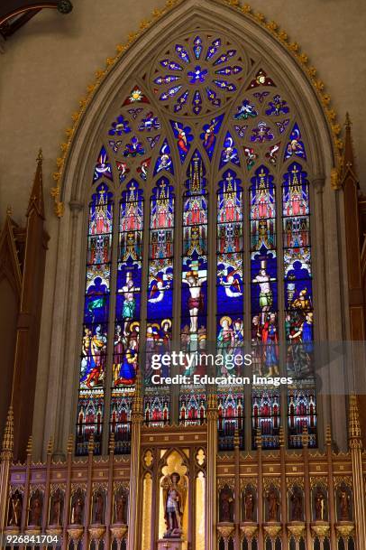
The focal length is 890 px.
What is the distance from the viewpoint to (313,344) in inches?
572

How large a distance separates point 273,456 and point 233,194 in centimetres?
543

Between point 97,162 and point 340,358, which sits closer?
point 340,358

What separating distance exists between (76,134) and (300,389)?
21.6 feet

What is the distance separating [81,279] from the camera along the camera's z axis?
633 inches

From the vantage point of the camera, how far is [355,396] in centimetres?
1298

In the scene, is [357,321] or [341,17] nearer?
[357,321]

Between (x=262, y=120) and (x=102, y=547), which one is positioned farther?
(x=262, y=120)

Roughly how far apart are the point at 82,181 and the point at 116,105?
1.84 meters

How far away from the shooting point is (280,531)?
39.6ft

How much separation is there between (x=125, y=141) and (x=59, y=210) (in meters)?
2.01

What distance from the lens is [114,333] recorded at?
610 inches

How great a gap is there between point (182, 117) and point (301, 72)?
2405 millimetres

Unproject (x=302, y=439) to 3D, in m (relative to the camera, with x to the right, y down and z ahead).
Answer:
(1.79, 2.46, 13.36)

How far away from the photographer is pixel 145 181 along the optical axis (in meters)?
16.7

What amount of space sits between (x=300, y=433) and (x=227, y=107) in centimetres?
645

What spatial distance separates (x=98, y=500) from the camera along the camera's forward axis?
12826 millimetres

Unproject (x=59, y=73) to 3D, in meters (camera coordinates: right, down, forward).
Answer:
(-2.46, -4.02, 17.81)

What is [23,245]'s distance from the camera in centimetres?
1589

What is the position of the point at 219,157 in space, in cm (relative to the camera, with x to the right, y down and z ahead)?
(68, -218, 1659)

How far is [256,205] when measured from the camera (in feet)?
52.4
